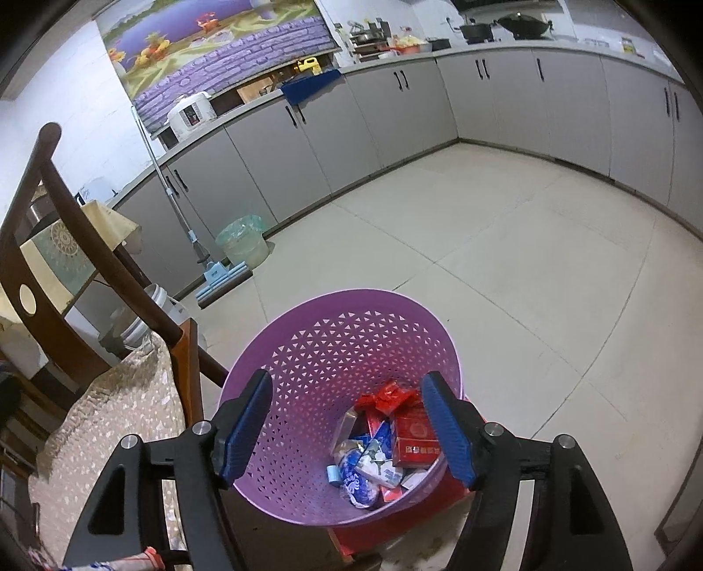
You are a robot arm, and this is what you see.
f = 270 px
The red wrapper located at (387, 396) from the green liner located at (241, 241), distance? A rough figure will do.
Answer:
43 inches.
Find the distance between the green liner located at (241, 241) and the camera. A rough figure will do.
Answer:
46 inches.
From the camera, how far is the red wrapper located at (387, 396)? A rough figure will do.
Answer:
11 inches.
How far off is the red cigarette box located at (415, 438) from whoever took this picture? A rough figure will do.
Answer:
10 inches.
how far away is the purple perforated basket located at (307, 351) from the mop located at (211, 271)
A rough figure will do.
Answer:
44 inches.
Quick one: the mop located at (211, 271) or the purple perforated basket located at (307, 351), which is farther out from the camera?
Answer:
The mop.
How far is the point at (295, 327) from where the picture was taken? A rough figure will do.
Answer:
11 inches.
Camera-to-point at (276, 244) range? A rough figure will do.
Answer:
54 inches.
